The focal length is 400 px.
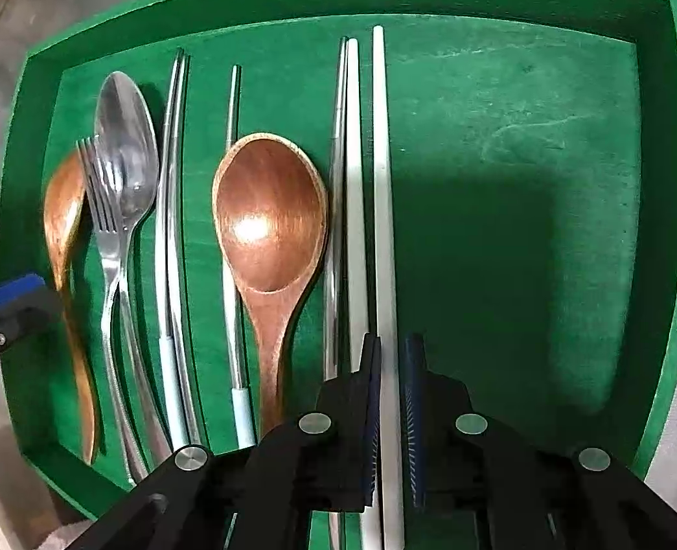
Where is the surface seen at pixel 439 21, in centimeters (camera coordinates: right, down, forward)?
(3.4, -9.0, 11.8)

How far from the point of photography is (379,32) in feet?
0.410

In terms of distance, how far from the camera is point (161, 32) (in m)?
0.148

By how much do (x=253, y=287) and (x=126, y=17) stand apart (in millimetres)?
136

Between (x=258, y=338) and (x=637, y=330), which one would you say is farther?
(x=258, y=338)

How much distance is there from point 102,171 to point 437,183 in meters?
0.147

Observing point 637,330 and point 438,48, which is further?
point 438,48

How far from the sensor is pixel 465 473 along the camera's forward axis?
7.0 centimetres

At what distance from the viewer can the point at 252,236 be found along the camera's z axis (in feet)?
0.443

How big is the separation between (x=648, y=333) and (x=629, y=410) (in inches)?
0.98

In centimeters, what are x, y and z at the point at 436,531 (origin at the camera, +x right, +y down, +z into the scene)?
(3.6, 10.4, 13.3)

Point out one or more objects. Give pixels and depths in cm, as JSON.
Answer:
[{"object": "white chopstick", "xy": [384, 181], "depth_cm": 12.7}, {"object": "small wooden spoon", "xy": [271, 214], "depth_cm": 13.2}]

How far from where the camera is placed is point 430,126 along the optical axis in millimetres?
123

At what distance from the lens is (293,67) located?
0.137 m

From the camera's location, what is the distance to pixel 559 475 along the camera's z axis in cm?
6.6

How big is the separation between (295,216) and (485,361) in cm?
7.9

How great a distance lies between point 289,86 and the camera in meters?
0.138

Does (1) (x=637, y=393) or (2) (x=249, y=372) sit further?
(2) (x=249, y=372)
